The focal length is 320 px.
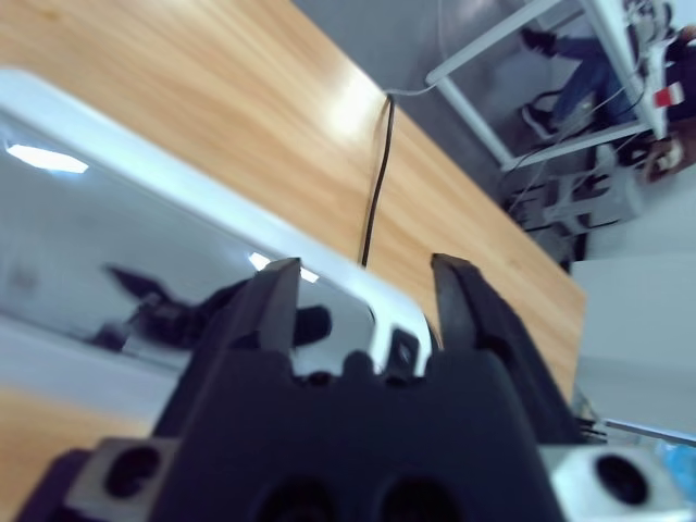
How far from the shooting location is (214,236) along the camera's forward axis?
0.361 ft

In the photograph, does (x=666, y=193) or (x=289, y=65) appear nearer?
(x=289, y=65)

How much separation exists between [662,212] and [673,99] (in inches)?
43.65

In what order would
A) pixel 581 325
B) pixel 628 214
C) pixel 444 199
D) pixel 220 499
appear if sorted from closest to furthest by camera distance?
pixel 220 499
pixel 444 199
pixel 581 325
pixel 628 214

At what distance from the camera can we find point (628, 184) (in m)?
1.927

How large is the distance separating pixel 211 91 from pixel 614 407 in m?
2.358

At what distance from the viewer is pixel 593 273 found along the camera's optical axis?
2176mm

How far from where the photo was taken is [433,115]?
1.651m

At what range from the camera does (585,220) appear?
2.192 meters

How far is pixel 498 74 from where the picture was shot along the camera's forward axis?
1.995m

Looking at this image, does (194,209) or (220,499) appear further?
(194,209)

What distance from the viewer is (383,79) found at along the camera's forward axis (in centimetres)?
147.3

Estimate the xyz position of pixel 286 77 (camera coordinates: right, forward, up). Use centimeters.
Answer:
(-7.9, 36.3, 22.4)

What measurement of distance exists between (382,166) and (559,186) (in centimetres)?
226.9

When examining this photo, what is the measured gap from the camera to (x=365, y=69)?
4.663 ft

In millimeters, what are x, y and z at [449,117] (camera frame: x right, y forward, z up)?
(494, 1723, 848)

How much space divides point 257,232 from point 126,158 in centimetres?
4.5

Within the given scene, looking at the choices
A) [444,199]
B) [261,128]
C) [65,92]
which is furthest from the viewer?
[444,199]

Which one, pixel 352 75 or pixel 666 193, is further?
pixel 666 193

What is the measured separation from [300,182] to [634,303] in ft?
7.723

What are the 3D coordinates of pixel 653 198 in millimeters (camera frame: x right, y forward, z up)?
(1968, 2107, 521)

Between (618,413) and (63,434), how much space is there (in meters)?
2.360

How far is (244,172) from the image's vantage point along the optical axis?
1.085 feet
